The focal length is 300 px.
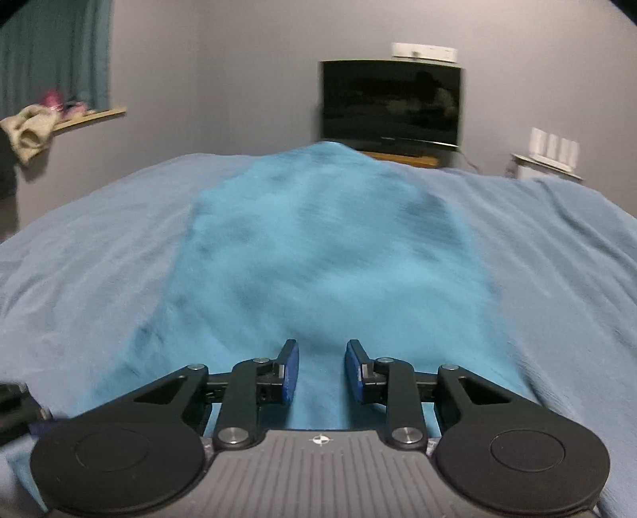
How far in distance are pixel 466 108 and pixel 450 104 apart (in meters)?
0.16

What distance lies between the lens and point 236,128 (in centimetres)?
187.6

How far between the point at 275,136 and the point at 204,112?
2.377 ft

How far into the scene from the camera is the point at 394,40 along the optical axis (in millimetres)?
1228

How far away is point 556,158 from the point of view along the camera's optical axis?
112.5 centimetres

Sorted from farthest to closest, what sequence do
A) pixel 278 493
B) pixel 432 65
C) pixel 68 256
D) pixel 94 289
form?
1. pixel 432 65
2. pixel 68 256
3. pixel 94 289
4. pixel 278 493

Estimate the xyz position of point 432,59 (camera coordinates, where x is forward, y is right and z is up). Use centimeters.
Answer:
(120.5, 57.3, 117.1)

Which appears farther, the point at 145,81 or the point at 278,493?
the point at 145,81

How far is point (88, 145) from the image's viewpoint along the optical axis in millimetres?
1281

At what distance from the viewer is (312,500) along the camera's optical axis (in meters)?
0.04

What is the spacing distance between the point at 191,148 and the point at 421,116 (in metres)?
1.72

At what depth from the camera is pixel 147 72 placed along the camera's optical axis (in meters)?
1.45

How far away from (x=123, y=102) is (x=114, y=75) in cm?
22.4

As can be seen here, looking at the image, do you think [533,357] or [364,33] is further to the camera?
[364,33]

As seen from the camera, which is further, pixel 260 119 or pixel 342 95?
pixel 260 119

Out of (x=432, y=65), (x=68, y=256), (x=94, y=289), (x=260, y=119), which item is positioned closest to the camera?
(x=94, y=289)

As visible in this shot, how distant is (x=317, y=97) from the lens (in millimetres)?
1560

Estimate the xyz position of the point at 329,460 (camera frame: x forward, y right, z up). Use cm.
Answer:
(5.2, 0.1, -3.6)

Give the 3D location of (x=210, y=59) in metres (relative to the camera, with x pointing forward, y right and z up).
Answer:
(1.701, -0.876, 1.675)

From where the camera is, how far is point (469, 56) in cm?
110.5

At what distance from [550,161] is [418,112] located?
2.479 feet

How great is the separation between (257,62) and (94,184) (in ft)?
4.39

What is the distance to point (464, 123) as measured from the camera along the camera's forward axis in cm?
129.4
